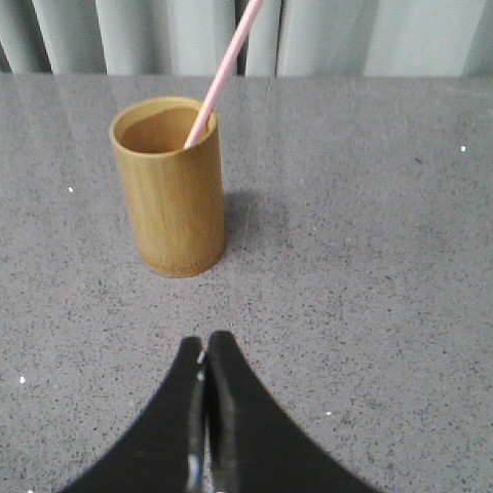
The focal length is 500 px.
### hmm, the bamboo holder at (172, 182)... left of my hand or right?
left

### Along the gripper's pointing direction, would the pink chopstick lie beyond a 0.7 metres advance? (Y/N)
N

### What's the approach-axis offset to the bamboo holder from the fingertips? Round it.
0.25 metres

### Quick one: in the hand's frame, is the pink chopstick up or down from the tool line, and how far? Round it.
0.04 metres up

